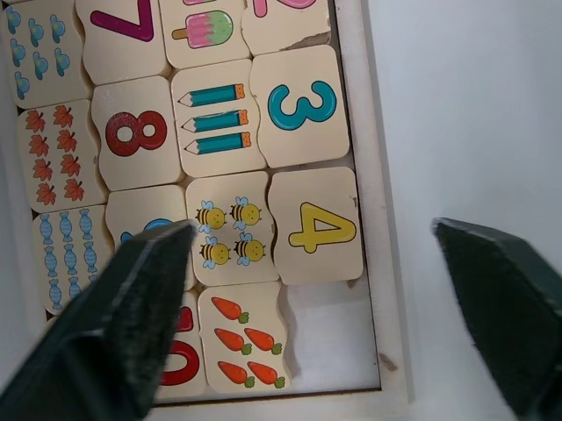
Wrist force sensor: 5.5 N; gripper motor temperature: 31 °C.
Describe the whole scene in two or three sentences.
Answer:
A tray with a pale raised edge holds cream-coloured puzzle tiles, some with colourful numbers and others with pictures such as pencils and carrots. A plain pale surface lies to the right of the tray. Two dark, blurry gripper fingers show at the left and right sides of the photo.
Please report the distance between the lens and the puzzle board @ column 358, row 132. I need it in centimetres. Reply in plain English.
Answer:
The camera is 10.8 cm from the puzzle board @ column 358, row 132.
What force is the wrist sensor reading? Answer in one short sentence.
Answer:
The wrist force sensor reads 5.5 N.
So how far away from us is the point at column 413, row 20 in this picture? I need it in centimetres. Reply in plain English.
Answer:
It's about 10.5 cm away.
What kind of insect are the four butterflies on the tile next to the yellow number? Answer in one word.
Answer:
Bees
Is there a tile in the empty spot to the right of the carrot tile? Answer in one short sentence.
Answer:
No, that spot has no tile in it.
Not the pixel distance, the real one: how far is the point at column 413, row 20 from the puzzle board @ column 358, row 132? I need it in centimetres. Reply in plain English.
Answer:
approx 3.8 cm
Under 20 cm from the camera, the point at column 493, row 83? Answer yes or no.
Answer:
yes
